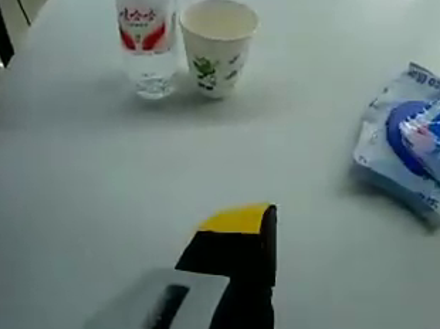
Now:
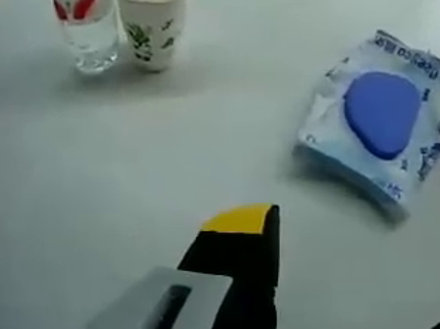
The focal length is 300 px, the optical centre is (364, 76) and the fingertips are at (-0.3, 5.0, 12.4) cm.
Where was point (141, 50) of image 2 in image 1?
[205, 80]
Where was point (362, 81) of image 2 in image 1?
[401, 109]
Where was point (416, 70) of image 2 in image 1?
out of view
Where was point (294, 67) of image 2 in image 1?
[341, 96]
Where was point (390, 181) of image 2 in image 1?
[428, 194]
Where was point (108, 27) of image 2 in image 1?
[173, 57]
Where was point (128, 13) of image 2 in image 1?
[199, 48]
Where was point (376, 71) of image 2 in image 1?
[412, 100]
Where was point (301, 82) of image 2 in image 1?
[350, 111]
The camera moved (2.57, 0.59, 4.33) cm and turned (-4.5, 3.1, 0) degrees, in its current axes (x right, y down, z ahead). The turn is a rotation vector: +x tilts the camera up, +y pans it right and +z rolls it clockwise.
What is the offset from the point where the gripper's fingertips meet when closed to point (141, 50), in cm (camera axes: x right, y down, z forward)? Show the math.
In image 1: (205, 80)
Lens distortion: too large to triangulate
Depth by eye: about 20.0 cm
Right of the camera: about -18.7 cm
Down from the camera: about -2.2 cm
From the fingertips = (right, down, depth) - fingertips = (-18.7, -2.2, 20.0) - (-0.3, 5.0, 12.4) = (-18.4, -7.2, 7.6) cm
Is that point where the fingertips would close? no
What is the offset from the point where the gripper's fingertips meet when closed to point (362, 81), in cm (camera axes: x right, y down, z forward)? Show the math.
In image 1: (401, 109)
Lens distortion: small
With the camera's turn undone = (401, 109) rotated by (4.5, -3.1, 0) degrees = (384, 85)
Shift in x = 384 - 362 = 22 px
Pixels from centre = 384 - 364 = 20 px
Depth = (focal length * move right - pixels from centre * move ahead) / shift = (300 * 2.57 - 20 * 4.33) / 22 = (771 - 86.6) / 22 = 684.4 / 22 = 31.1 cm
Right of the camera = (x - centre x) * depth / focal length = (362 - 364) * 31.1 / 300 = -0.2 cm
Down from the camera = (y - centre y) * depth / focal length = (81 - 76) * 31.1 / 300 = 0.5 cm
From the fingertips = (right, down, depth) - fingertips = (-0.2, 0.5, 31.1) - (-0.3, 5.0, 12.4) = (0.1, -4.5, 18.7) cm
Is that point where the fingertips would close? no
